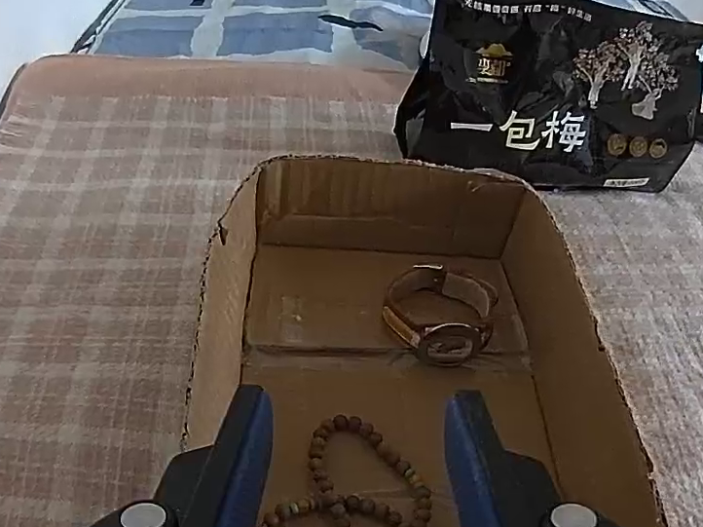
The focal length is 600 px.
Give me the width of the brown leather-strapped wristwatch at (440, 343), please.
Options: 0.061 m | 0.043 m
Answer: 0.061 m
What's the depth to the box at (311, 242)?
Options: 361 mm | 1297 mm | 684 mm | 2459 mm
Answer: 361 mm
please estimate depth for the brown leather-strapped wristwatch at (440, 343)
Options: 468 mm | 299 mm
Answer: 299 mm
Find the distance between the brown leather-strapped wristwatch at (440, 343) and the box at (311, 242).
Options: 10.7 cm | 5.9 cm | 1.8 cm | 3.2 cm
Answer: 10.7 cm
